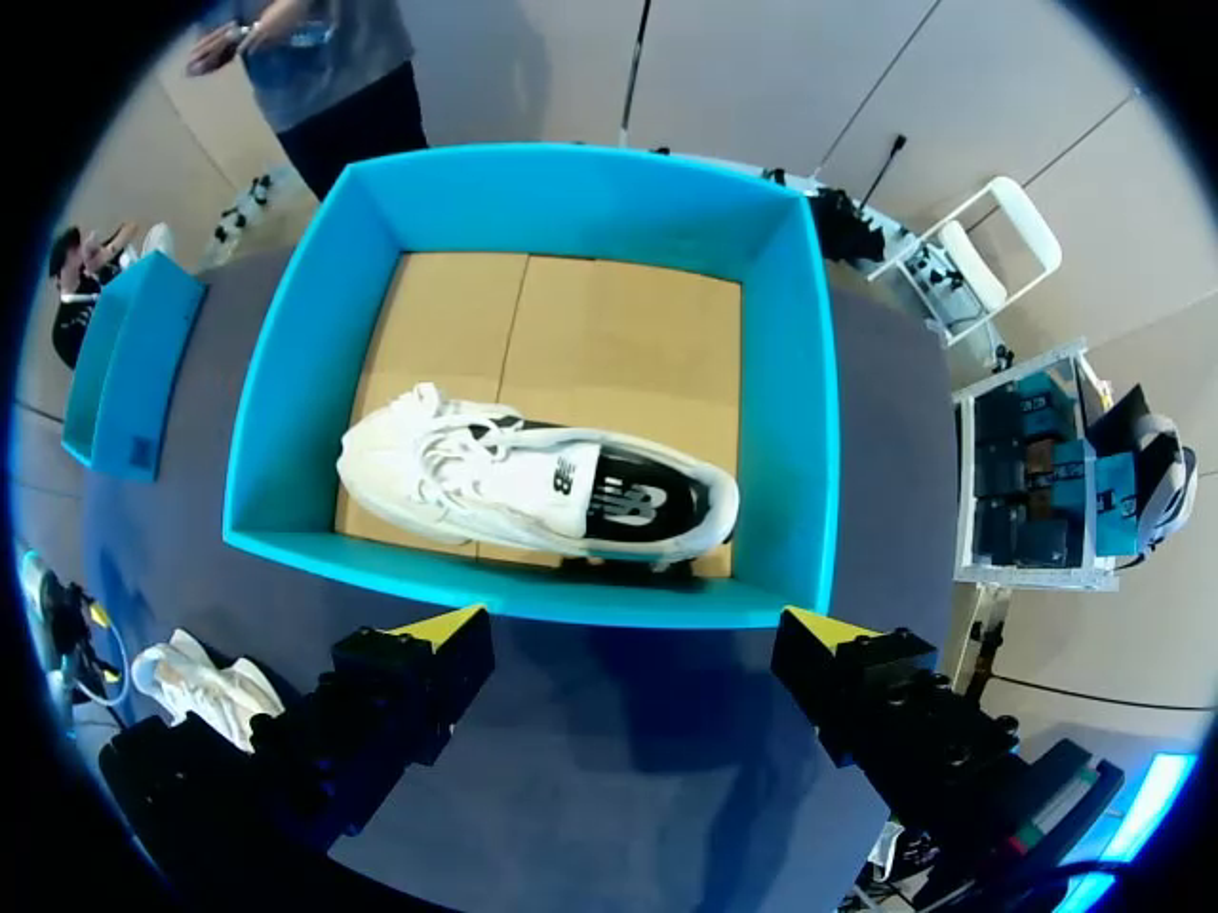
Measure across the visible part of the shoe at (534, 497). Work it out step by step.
Physical size ≈ 7.0 cm
Edges: (522, 546), (552, 427)
Size in the image = √((552 - 522)² + (546 - 427)²) = 123 px
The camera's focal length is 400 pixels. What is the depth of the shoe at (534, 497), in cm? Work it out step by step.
Distance = focal length · physical size / size in the image = 400 · 7.0 / 123 = 22.8 cm
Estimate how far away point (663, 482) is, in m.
0.272
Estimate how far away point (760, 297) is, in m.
0.318
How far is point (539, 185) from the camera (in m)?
0.250
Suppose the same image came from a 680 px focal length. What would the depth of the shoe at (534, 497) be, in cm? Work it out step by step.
Distance = focal length · physical size / size in the image = 680 · 7.0 / 123 = 38.7 cm
